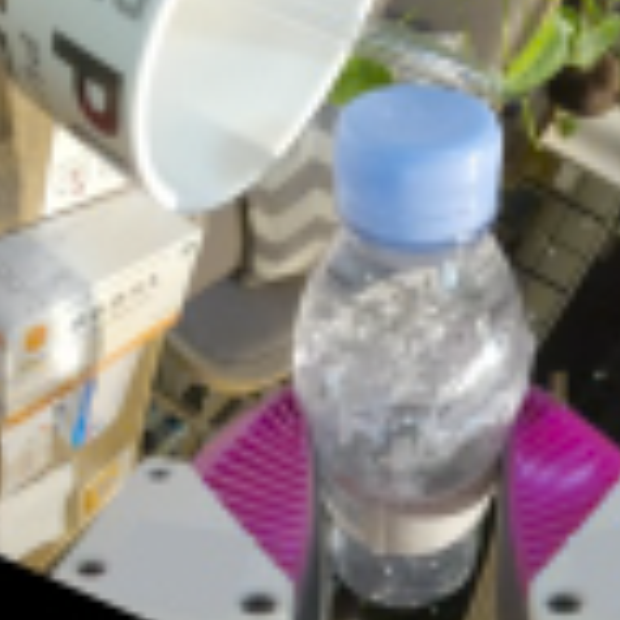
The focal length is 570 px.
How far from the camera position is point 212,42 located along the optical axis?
130mm

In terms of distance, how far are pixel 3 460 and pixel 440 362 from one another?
0.374 meters

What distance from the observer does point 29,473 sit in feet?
1.324

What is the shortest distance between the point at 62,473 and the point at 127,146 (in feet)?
1.541

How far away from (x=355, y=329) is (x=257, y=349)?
3.591ft

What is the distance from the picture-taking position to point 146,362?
527mm

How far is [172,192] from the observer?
4.49 inches

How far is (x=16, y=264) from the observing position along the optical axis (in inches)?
9.54

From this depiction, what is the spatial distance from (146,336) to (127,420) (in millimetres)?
251

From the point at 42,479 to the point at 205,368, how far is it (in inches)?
26.21

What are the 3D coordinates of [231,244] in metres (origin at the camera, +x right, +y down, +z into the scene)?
(-0.159, -0.126, 1.143)

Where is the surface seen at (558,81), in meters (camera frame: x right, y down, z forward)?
(0.668, -0.602, 1.348)

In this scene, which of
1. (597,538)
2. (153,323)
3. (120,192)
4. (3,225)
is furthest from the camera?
(153,323)

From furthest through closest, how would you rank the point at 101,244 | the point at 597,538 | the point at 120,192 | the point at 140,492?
the point at 120,192
the point at 101,244
the point at 140,492
the point at 597,538

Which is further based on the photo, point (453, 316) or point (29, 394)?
point (29, 394)

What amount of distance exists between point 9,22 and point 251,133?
2.61 inches

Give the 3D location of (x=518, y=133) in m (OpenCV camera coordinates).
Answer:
(1.780, -1.474, 4.478)

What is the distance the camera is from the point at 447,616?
465.3 centimetres

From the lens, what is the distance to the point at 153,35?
0.074m

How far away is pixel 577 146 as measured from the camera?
4564 millimetres

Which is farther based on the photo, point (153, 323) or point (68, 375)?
point (153, 323)

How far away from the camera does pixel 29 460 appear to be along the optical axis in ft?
1.296
